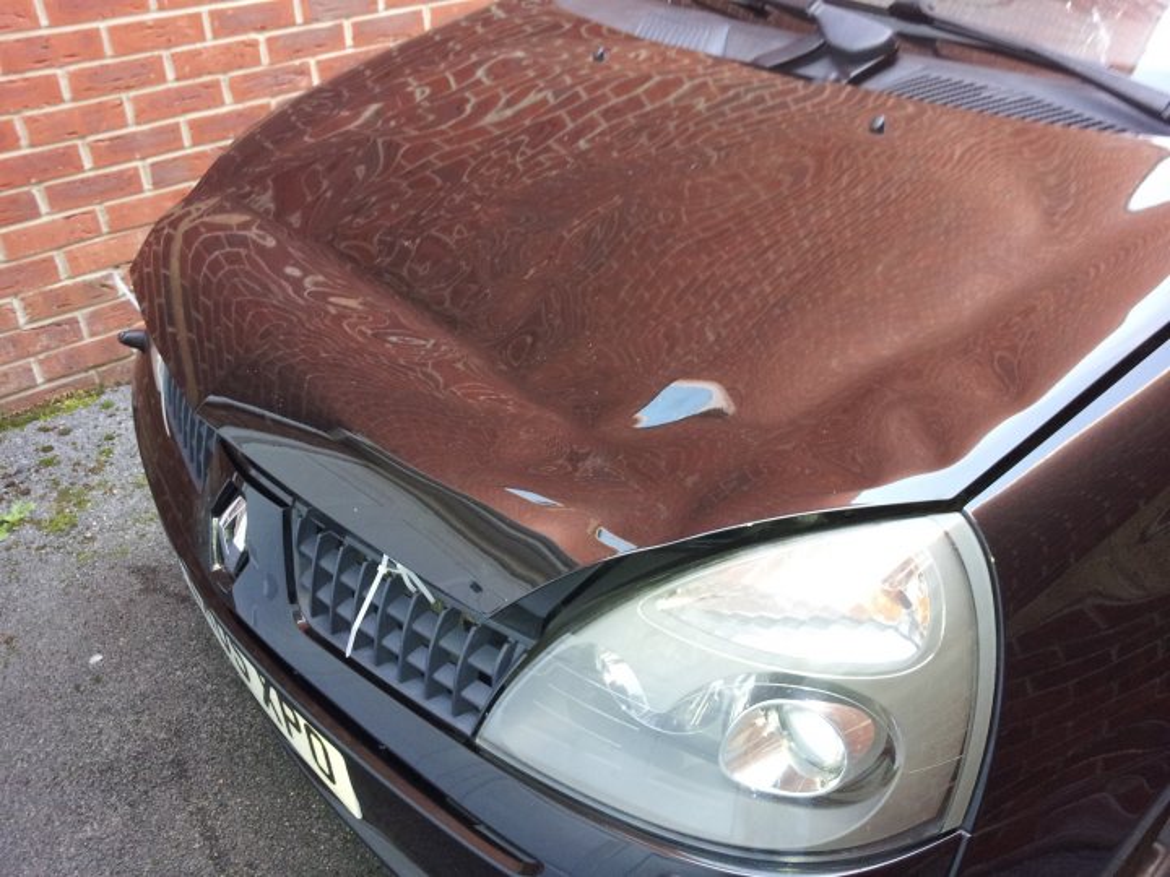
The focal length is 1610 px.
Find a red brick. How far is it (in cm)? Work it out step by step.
Location: (75, 120)
Edges: (28, 130), (124, 111)
Size in pixels = sqrt((124 - 28)^2 + (130 - 111)^2) = 98 px
Real size ≈ 17.1 cm
Depth = focal length * real size / size in pixels = 1610 * 17.1 / 98 = 280.9 cm
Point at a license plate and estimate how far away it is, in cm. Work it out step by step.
Location: (290, 721)
Edges: (192, 588), (359, 817)
Size in pixels = sqrt((359 - 192)^2 + (817 - 588)^2) = 283 px
Real size ≈ 28.7 cm
Depth = focal length * real size / size in pixels = 1610 * 28.7 / 283 = 163.3 cm
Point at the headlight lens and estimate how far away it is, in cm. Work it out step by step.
Location: (775, 695)
Edges: (488, 749), (990, 652)
Size in pixels = sqrt((990 - 488)^2 + (749 - 652)^2) = 511 px
Real size ≈ 42.8 cm
Depth = focal length * real size / size in pixels = 1610 * 42.8 / 511 = 134.8 cm
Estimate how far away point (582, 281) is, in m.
1.656
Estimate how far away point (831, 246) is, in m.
1.587
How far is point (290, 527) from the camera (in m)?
1.630
